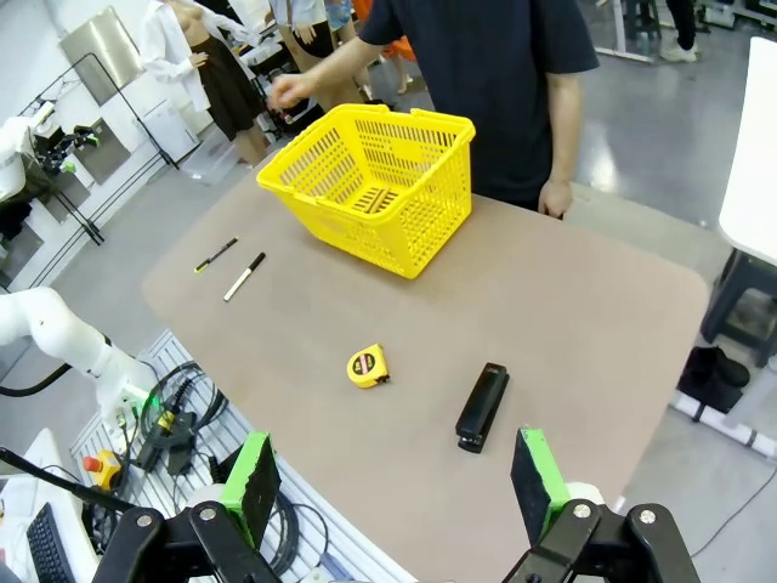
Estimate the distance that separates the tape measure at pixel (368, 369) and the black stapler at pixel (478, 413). 18.9 cm.
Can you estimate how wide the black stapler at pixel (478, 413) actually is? 4.1 cm.
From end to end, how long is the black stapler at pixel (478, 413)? 11.9 cm.
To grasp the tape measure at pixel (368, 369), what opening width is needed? 5.9 cm.
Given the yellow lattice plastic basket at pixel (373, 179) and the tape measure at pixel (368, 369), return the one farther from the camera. The yellow lattice plastic basket.
